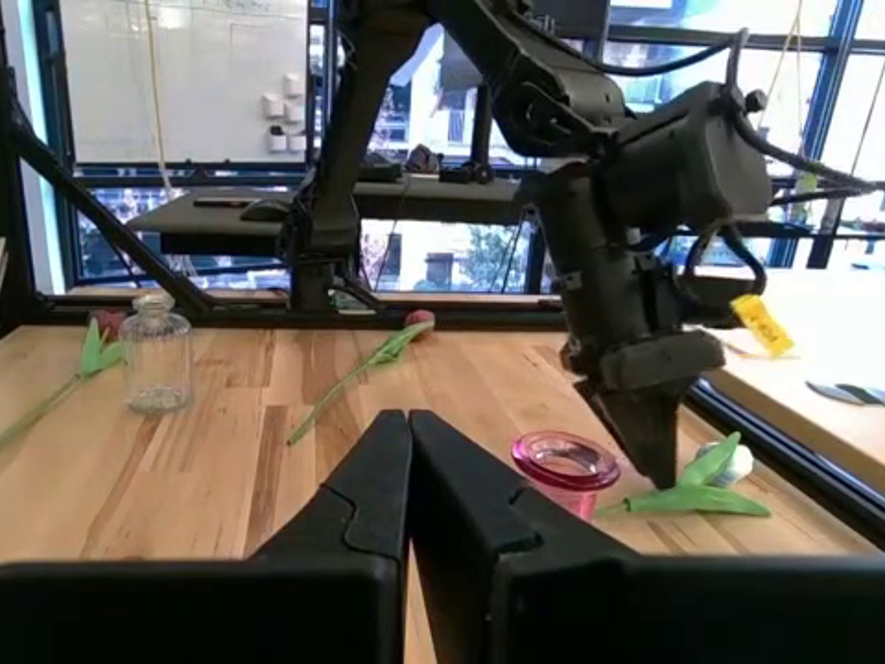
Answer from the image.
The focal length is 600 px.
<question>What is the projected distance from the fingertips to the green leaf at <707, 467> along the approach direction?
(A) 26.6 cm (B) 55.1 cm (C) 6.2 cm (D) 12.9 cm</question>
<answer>A</answer>
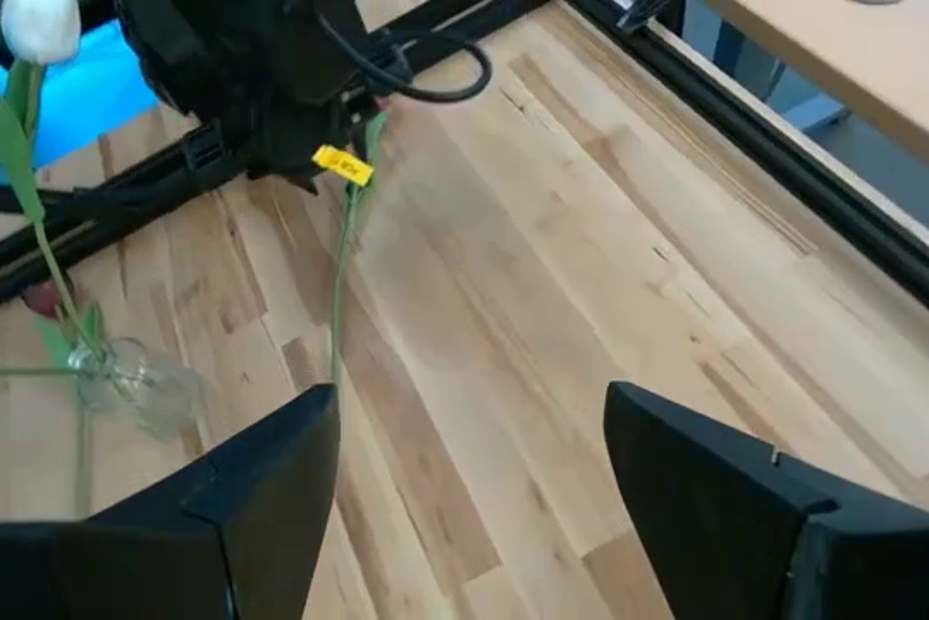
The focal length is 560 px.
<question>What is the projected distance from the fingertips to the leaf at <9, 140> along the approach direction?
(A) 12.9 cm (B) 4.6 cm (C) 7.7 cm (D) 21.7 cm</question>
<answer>D</answer>
